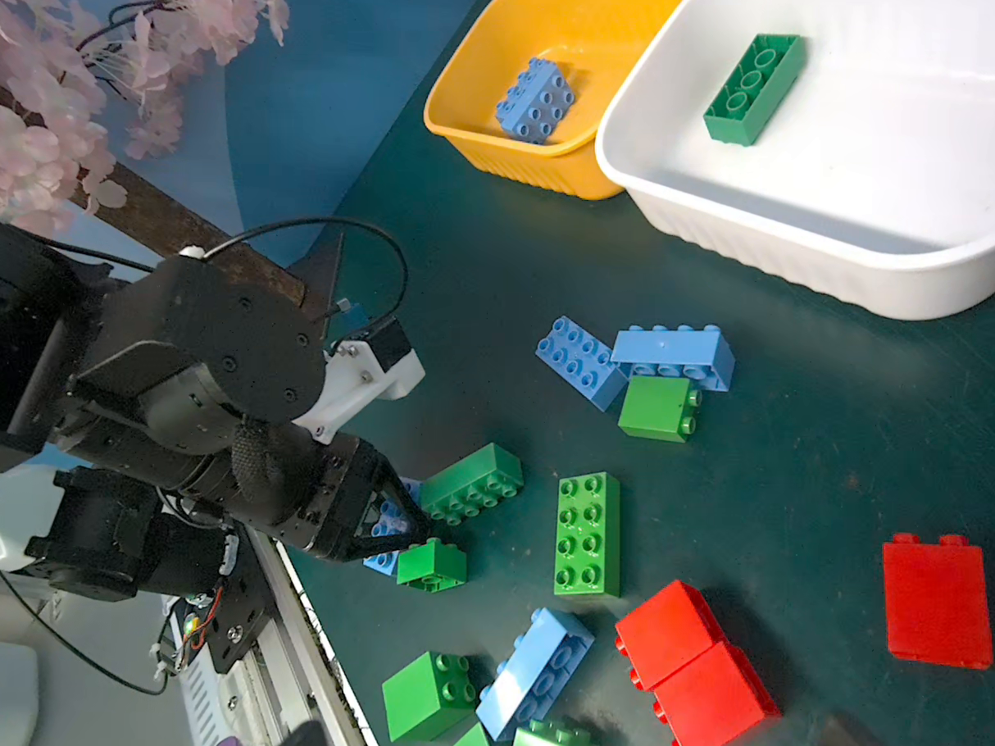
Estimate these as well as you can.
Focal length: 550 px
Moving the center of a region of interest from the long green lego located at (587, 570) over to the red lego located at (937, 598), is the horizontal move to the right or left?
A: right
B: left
A
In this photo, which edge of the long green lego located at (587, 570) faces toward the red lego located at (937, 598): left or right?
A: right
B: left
A
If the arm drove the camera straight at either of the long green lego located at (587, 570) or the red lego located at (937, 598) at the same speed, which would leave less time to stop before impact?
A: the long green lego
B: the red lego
B
